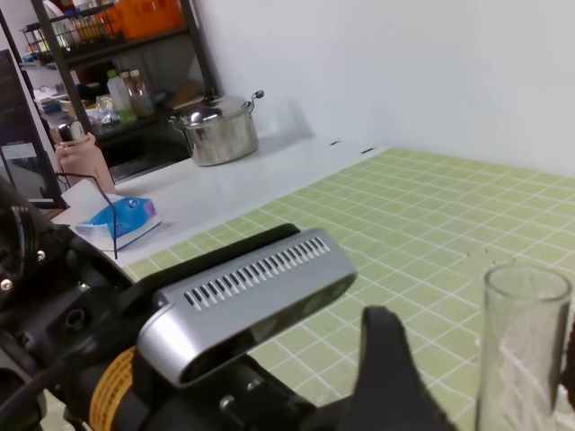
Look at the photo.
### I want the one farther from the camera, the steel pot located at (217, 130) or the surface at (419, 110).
The steel pot located at (217, 130).

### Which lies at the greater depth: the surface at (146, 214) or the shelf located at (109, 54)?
The shelf located at (109, 54).

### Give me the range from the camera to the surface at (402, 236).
Approximately 81.4cm.

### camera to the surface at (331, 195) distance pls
Approximately 104.4cm.

